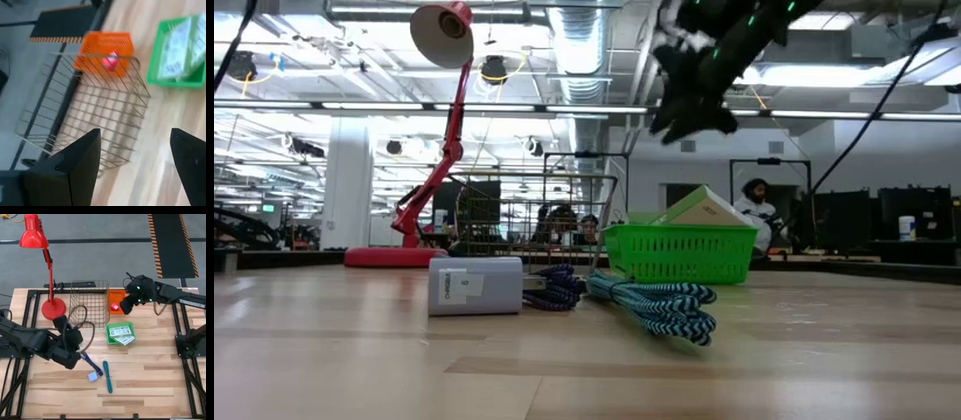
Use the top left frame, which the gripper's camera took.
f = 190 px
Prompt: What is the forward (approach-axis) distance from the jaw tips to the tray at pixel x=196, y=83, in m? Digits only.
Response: 0.227

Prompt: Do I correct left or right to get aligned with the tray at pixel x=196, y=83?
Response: right

